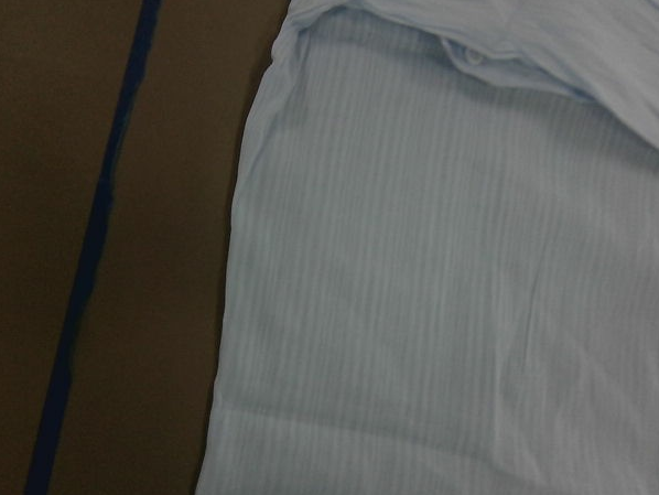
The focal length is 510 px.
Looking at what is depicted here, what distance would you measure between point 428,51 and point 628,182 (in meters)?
0.147

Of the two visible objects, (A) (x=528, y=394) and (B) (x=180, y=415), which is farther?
(A) (x=528, y=394)

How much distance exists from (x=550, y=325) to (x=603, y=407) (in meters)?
0.055

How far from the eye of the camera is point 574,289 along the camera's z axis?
300 millimetres

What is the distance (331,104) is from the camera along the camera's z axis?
0.287m

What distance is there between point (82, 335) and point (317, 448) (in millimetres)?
129

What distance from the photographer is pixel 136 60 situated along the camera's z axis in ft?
0.891

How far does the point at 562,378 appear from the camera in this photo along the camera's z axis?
0.290 metres

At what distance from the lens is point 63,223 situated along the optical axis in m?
0.255

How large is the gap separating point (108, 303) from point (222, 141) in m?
0.101

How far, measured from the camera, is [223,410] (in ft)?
0.838

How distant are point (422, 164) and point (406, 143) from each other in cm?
1.5

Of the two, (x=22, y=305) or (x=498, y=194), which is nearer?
(x=22, y=305)

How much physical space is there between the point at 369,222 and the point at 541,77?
133 millimetres

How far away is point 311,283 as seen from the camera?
27.2 cm

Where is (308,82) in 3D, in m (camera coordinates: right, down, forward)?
(-0.012, -0.092, 0.286)

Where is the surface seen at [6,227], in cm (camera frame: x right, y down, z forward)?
(-15.8, -1.0, 25.0)

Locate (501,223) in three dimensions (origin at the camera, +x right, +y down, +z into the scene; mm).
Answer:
(99, -14, 296)

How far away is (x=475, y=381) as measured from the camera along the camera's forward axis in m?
0.281

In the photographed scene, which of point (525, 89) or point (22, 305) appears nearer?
point (22, 305)

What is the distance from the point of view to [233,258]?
0.264 meters
